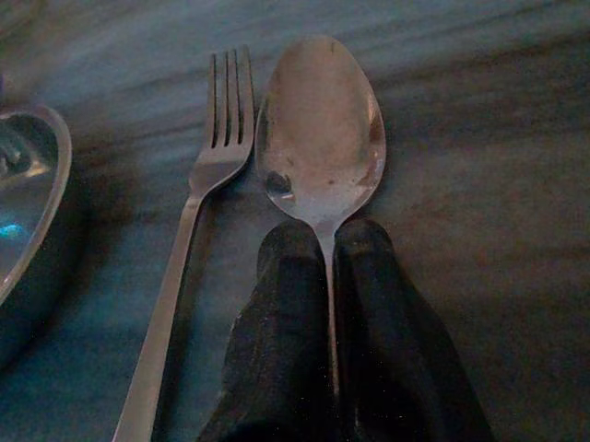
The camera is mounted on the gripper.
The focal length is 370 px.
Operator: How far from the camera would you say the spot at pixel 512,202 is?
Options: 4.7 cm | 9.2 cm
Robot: 9.2 cm
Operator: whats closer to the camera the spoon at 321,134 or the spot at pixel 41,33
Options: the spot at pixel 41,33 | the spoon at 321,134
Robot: the spoon at 321,134
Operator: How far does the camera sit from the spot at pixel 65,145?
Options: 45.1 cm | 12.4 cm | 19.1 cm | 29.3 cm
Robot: 12.4 cm
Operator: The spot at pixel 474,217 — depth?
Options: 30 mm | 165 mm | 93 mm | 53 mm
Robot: 93 mm
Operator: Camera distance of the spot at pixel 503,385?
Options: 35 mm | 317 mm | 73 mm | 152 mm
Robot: 73 mm
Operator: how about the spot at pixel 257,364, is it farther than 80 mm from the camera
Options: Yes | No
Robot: No
